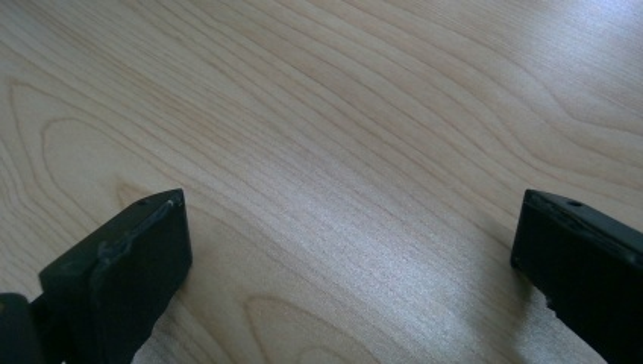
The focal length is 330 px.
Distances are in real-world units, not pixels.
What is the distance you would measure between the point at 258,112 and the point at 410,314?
84 millimetres

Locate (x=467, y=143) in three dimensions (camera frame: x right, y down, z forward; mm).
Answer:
(51, -13, 115)

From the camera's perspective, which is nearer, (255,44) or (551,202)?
(551,202)

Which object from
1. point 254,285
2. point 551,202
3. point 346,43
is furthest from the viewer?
point 346,43

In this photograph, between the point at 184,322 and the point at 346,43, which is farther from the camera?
the point at 346,43

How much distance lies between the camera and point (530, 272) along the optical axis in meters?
0.083

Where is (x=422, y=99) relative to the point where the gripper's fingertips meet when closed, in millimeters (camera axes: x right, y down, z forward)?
(29, -38, 11)

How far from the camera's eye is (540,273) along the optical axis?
0.248ft

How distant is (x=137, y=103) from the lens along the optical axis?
0.405 ft

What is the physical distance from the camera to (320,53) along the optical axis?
0.134 m

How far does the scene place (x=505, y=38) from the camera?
138mm

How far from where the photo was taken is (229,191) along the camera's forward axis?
0.352ft

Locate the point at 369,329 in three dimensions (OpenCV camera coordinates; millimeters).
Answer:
(13, 40, 89)

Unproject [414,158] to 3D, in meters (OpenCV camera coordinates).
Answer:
(0.032, -0.008, 0.113)

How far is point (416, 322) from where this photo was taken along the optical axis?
0.295 feet

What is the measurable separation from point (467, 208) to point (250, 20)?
117mm

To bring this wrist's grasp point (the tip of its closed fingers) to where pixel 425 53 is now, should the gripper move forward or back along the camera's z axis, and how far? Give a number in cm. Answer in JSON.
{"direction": "forward", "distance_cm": 2.2}

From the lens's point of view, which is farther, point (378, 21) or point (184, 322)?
point (378, 21)

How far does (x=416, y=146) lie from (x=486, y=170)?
24 mm

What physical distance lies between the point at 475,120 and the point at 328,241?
70 mm

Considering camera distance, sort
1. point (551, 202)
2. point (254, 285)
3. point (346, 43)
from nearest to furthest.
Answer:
1. point (551, 202)
2. point (254, 285)
3. point (346, 43)

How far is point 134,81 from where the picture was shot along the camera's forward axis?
12.9 cm

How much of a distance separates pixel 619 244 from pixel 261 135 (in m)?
0.098

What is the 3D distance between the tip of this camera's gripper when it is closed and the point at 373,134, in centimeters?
2.6

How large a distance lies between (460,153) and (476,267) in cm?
3.9

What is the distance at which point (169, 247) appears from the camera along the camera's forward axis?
0.072 meters

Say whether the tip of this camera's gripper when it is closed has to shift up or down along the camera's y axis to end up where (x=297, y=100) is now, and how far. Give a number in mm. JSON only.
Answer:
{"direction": "up", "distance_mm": 37}
